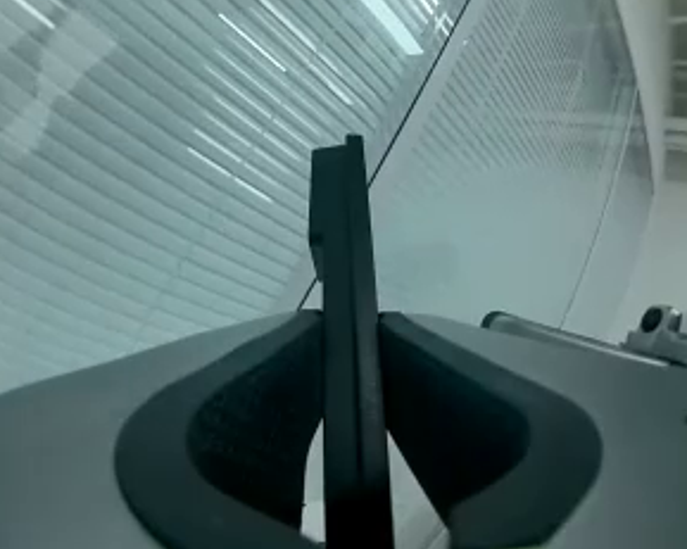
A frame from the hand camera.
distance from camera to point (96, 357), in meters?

About 0.388 m.

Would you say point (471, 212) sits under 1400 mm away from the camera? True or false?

True.

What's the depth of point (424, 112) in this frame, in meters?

About 0.467 m.

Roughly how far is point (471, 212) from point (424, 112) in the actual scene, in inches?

About 8.6 in.

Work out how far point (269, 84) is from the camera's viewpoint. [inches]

About 13.5 in.

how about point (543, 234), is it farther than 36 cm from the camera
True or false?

True.

